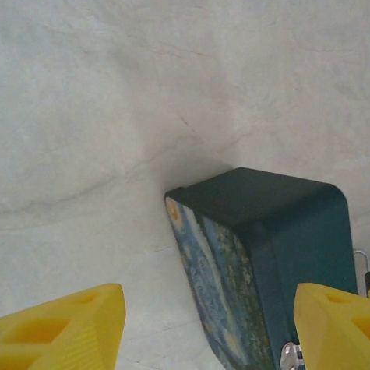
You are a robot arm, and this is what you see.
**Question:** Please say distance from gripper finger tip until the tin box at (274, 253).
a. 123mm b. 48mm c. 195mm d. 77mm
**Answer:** d.

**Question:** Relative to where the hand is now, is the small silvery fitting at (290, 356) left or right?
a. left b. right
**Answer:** b.

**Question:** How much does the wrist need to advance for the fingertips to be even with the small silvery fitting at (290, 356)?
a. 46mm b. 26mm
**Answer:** a.

